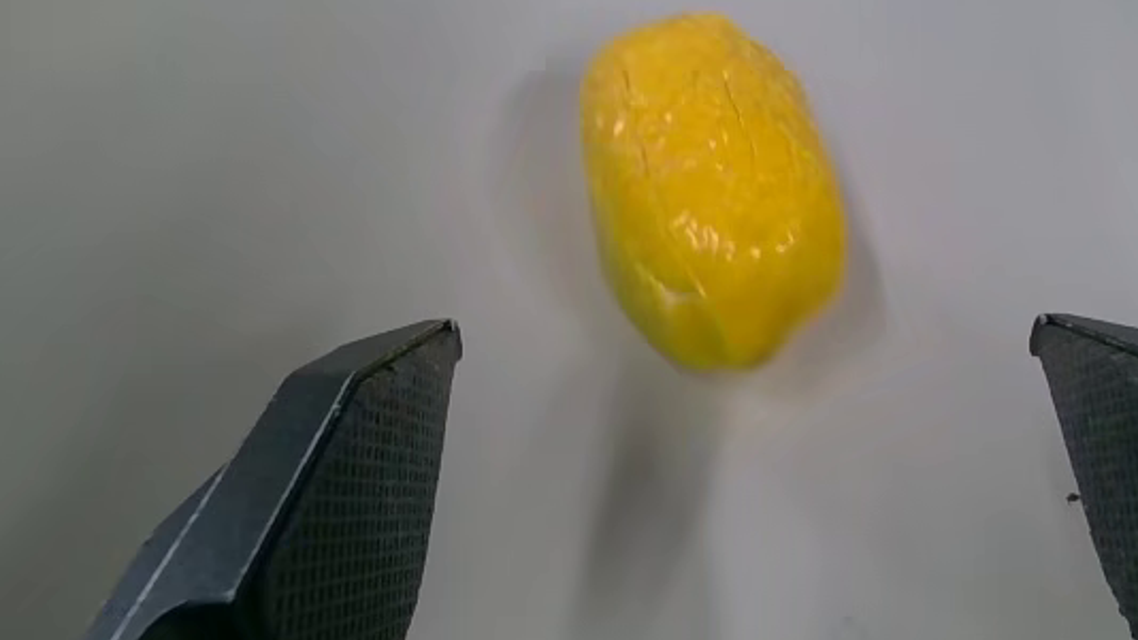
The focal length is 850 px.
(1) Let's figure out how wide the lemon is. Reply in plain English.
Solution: The lemon: about 4.5 cm.
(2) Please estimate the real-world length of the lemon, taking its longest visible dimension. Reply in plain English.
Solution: Approximately 7.0 cm.
